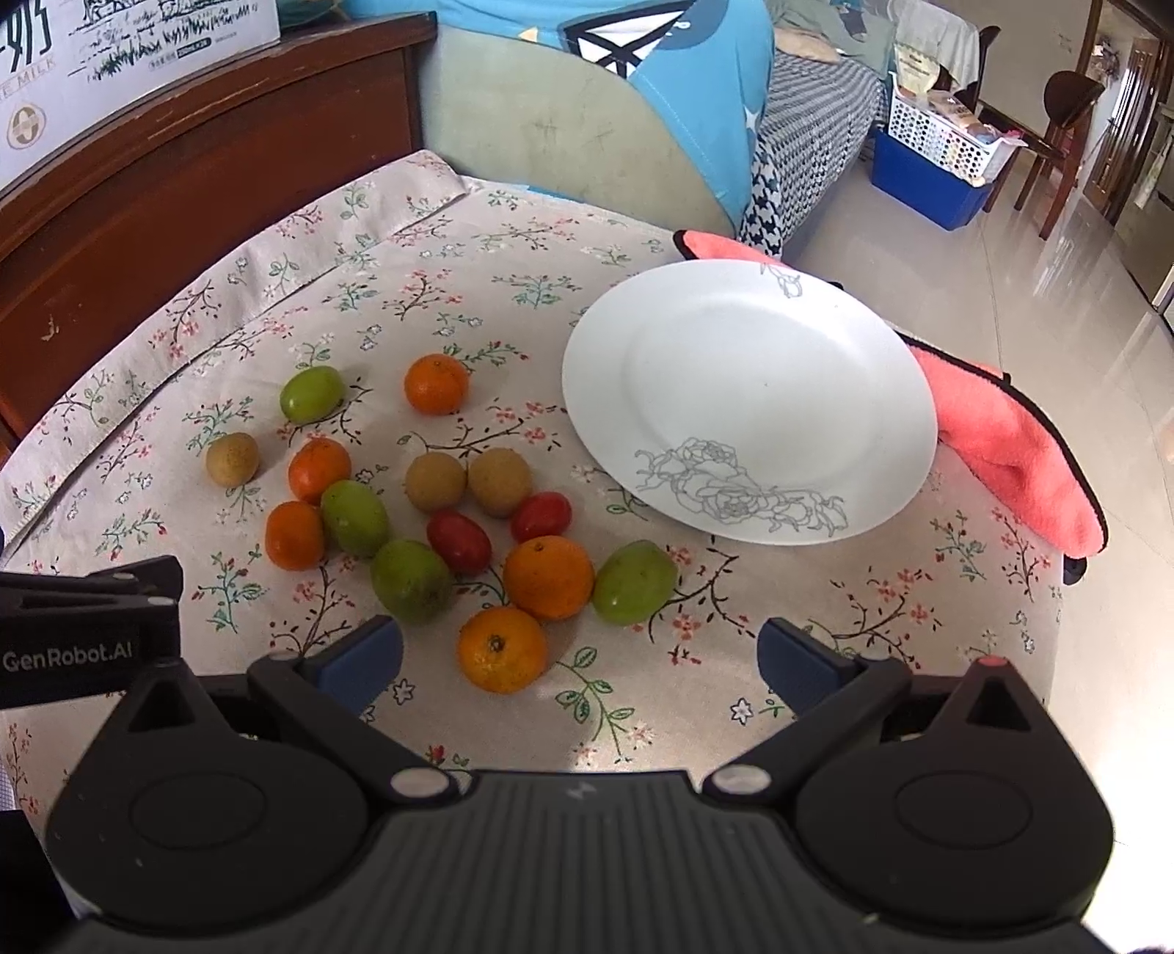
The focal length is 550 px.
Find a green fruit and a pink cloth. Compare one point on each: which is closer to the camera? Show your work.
Green fruit: pixel (634, 581), depth ≈ 19.5 cm
Pink cloth: pixel (1006, 448), depth ≈ 24.4 cm
Compare the depths: 19.5 < 24.4
Closer: green fruit
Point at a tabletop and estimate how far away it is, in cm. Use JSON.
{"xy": [916, 609], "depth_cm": 21.7}
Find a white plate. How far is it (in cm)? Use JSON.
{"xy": [748, 400], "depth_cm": 27.5}
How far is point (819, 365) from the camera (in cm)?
28.4
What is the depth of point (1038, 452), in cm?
22.6
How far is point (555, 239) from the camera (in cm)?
39.1
